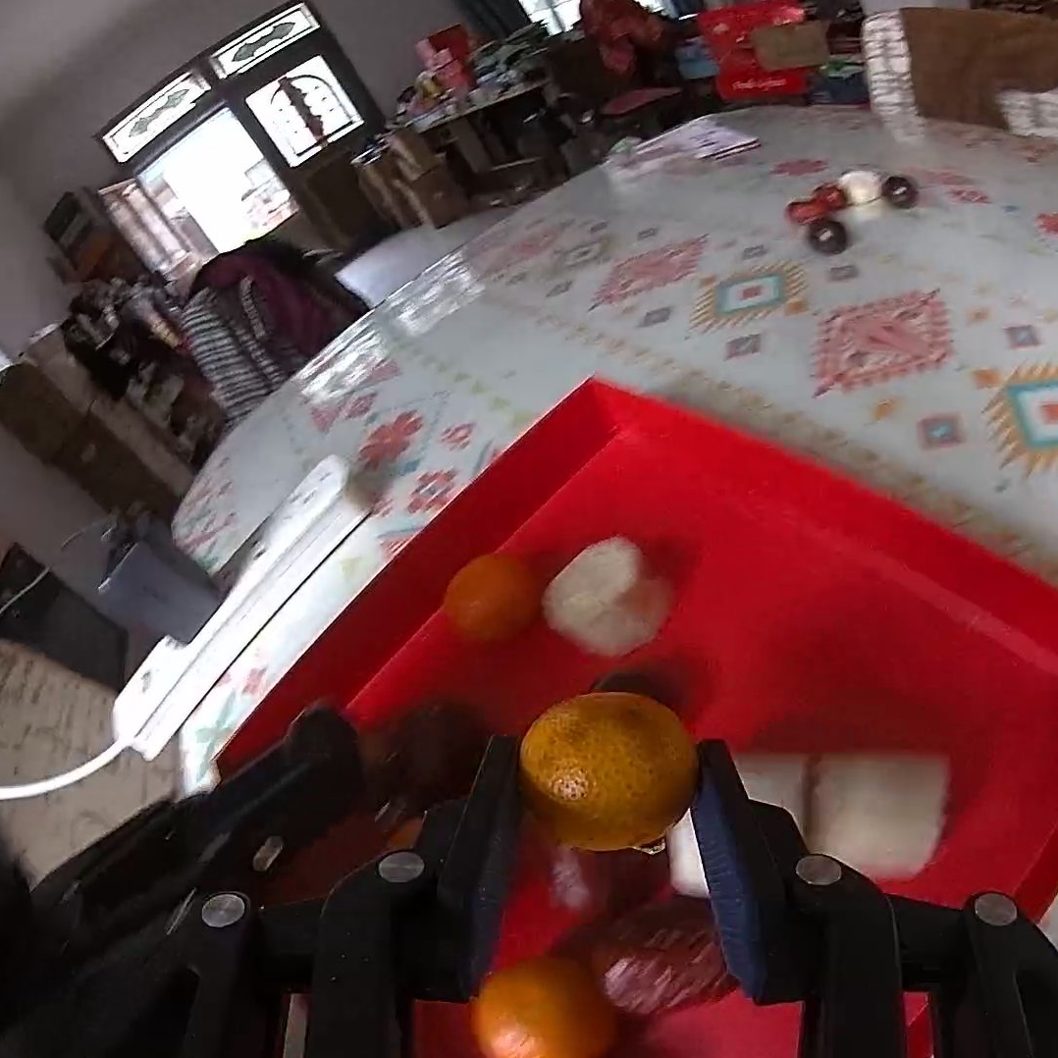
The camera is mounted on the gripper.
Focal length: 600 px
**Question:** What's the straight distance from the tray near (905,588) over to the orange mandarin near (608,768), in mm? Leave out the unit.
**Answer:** 124

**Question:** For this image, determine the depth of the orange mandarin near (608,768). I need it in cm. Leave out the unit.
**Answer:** 10.3

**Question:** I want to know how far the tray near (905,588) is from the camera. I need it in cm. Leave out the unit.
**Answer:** 17.5

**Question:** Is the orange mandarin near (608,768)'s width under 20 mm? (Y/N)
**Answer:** N

